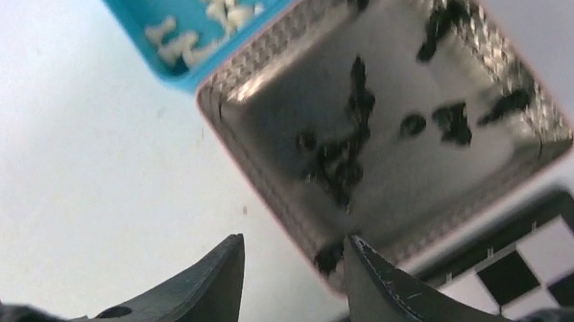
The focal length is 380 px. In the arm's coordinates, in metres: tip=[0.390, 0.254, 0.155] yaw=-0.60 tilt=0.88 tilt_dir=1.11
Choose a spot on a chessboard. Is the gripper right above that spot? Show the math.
Chessboard: pixel (532, 264)
Spot straight below the gripper: (325, 218)
Gap right in the picture ≈ 0.138 m
Gap up in the picture ≈ -0.029 m
Picture right, in the arm's axes = (cos(yaw), sin(yaw)) = (cos(-0.60), sin(-0.60)) = (0.825, -0.565)
Picture up, in the arm's axes = (-sin(yaw), cos(yaw)) = (0.565, 0.825)
Move = gap right · picture right + gap up · picture up = 0.138 · (0.825, -0.565) + (-0.029) · (0.565, 0.825) = (0.097, -0.102) m
Target = tip + move = (0.390, 0.254) + (0.097, -0.102) = (0.487, 0.152) m
Distance to move = √(0.097² + (-0.102)²) = 0.141 m
Lined up (within 0.02 m)? 0.141 ≥ 0.02, so no
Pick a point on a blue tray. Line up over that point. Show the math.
Blue tray: pixel (139, 5)
Spot straight below the gripper: (325, 218)
Gap right in the picture ≈ -0.145 m
Gap up in the picture ≈ 0.169 m
Picture right, in the arm's axes = (cos(yaw), sin(yaw)) = (cos(-0.60), sin(-0.60)) = (0.825, -0.565)
Picture up, in the arm's axes = (-sin(yaw), cos(yaw)) = (0.565, 0.825)
Move = gap right · picture right + gap up · picture up = -0.145 · (0.825, -0.565) + 0.169 · (0.565, 0.825) = (-0.024, 0.221) m
Target = tip + move = (0.390, 0.254) + (-0.024, 0.221) = (0.366, 0.475) m
Distance to move = √((-0.024)² + 0.221²) = 0.222 m
Lined up already (within 0.02 m)? 0.222 ≥ 0.02, so no
